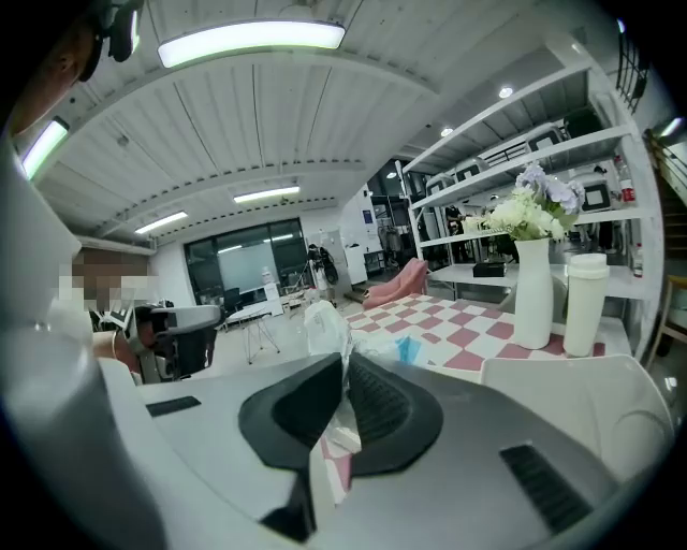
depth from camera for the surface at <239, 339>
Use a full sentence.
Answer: The estimated depth of the surface at <239, 339> from the camera is 273cm.
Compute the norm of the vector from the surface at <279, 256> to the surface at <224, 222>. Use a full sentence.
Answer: In the real scene, the surface at <279, 256> and the surface at <224, 222> are separated by 189cm, point to point.
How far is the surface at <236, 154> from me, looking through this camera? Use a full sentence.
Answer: In camera coordinates, the surface at <236, 154> has a depth of 181cm.
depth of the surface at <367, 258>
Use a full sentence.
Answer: Along the camera's viewing axis, the surface at <367, 258> is 517cm out.
